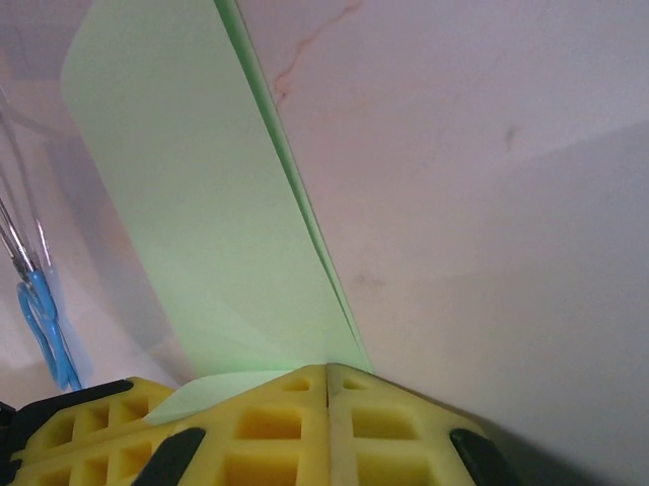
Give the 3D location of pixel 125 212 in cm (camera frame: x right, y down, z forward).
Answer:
(-7.5, -1.2, 15.1)

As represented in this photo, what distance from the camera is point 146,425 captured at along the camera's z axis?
135mm

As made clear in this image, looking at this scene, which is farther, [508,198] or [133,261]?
[133,261]

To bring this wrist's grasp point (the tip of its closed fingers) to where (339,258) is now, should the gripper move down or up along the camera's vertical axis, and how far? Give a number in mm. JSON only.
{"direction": "up", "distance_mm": 31}

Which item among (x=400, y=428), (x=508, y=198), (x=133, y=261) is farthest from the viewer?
(x=133, y=261)

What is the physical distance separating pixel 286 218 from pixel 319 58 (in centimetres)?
3.3

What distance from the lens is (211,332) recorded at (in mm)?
133

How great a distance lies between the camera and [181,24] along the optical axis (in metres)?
0.086

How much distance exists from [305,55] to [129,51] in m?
0.067

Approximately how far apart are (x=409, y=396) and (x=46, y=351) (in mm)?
565

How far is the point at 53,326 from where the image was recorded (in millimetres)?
379

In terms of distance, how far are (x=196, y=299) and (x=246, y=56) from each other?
8.3 centimetres

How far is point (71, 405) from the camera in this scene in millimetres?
146

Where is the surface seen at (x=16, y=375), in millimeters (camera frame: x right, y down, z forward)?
(-473, 204, 610)

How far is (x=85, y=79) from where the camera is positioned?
134 mm

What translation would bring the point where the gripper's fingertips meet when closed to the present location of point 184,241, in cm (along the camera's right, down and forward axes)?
(-4.4, -3.4, 2.9)

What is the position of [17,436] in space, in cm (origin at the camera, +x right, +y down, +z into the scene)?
(-10.4, 6.6, 13.4)

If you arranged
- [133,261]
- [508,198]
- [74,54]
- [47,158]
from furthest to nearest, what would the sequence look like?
[47,158] → [133,261] → [74,54] → [508,198]

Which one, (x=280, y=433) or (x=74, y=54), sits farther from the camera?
(x=74, y=54)

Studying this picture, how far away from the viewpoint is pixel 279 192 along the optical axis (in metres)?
0.083

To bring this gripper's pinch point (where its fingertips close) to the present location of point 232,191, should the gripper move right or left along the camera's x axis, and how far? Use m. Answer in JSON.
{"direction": "left", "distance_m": 0.023}

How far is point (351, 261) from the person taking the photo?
0.245 feet

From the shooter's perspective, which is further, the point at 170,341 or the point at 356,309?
the point at 170,341

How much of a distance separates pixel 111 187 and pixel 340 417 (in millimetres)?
129

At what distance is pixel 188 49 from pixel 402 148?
0.058 m

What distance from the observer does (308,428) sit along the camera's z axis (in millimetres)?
64

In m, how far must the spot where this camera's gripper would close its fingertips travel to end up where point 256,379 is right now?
0.033
